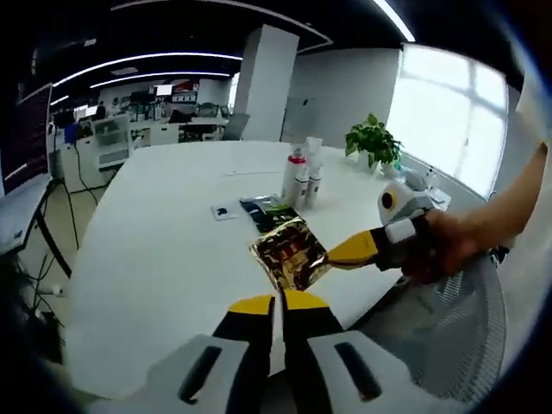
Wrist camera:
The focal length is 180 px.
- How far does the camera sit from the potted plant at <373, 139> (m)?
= 0.913
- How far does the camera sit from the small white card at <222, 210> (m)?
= 0.421
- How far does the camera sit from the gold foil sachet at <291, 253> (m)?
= 0.154
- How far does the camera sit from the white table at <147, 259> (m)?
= 0.249
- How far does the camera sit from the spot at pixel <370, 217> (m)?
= 0.509
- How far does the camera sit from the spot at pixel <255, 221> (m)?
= 0.397
